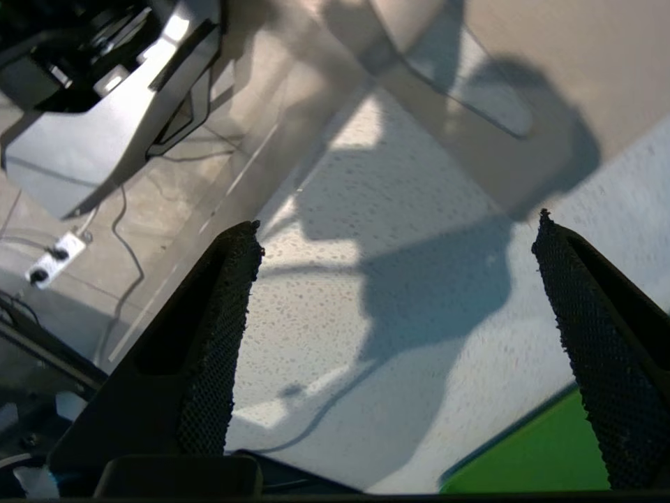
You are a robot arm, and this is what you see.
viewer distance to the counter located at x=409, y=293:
0.311 meters
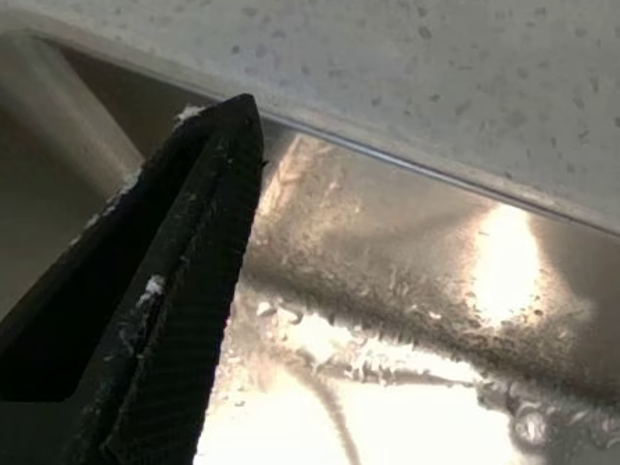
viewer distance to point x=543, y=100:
0.255 meters
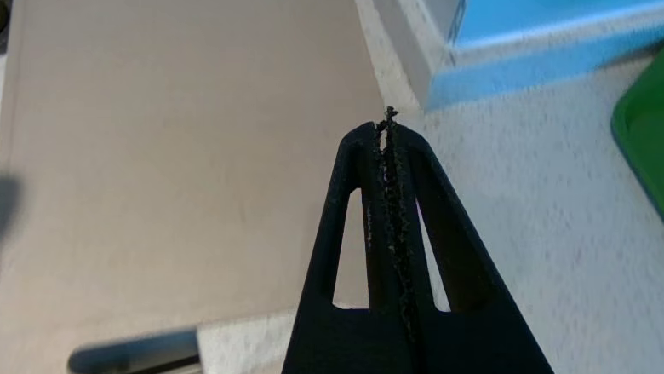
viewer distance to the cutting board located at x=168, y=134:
0.354 meters
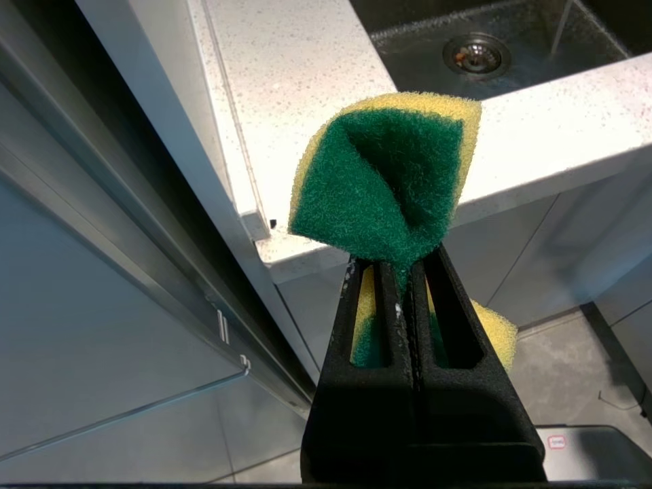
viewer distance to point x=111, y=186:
0.238 meters
